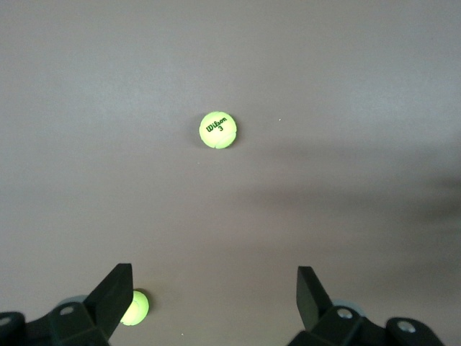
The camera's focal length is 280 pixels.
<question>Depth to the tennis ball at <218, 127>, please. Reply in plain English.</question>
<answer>Along the camera's viewing axis, the tennis ball at <218, 127> is 0.497 m out.</answer>
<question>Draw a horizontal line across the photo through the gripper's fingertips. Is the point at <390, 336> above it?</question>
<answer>No.</answer>
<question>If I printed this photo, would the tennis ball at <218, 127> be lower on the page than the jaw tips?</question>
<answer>No.</answer>
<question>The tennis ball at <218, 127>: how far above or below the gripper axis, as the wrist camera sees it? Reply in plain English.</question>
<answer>Viewed through the wrist-mounted camera, the tennis ball at <218, 127> is displaced vertically from the gripper's boresight by 0.118 m up.</answer>
